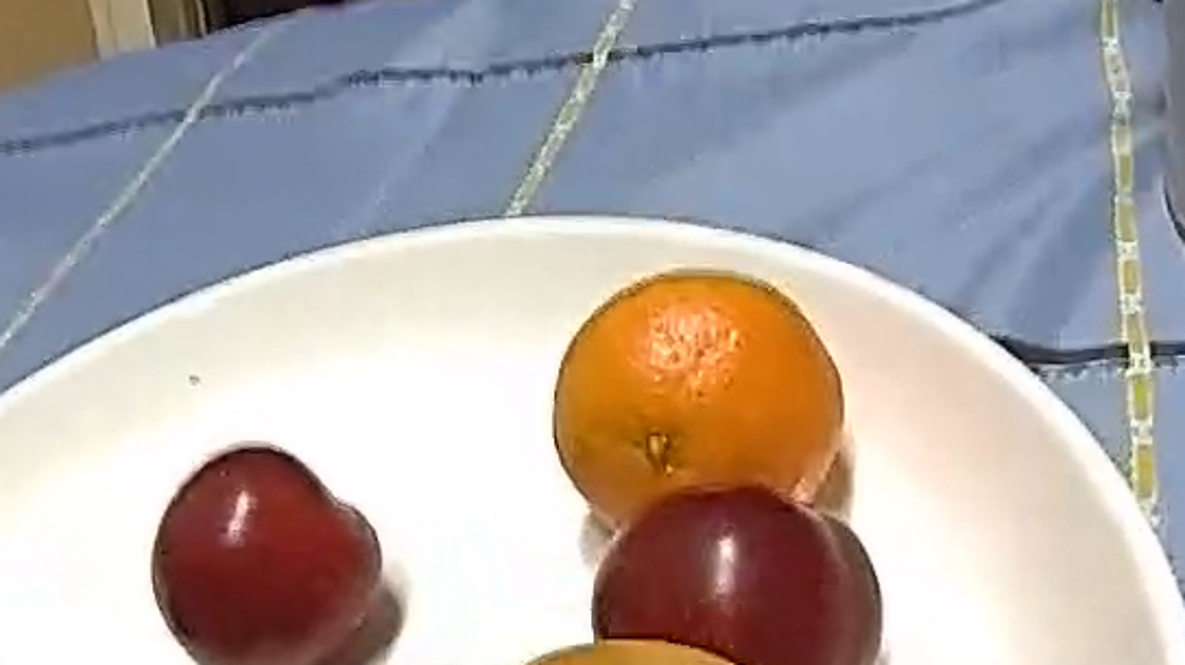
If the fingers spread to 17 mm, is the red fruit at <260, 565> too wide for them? yes
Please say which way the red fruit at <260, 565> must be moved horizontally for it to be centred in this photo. right
